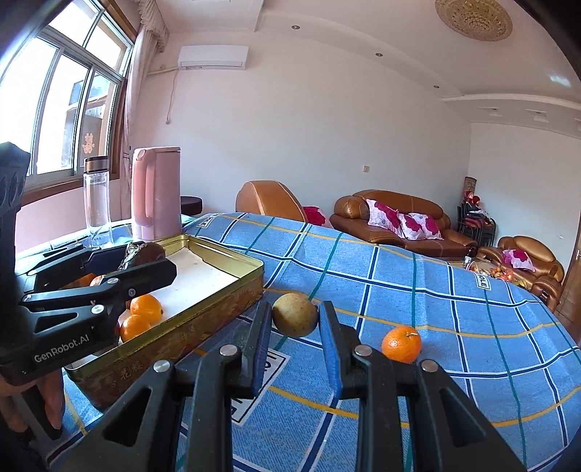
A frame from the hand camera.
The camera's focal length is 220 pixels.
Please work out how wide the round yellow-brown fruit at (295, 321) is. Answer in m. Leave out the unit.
0.024
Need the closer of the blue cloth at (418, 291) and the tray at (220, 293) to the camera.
tray
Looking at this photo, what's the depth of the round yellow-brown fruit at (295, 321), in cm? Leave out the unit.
11.4
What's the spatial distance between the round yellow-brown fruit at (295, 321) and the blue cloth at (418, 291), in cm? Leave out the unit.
29.3
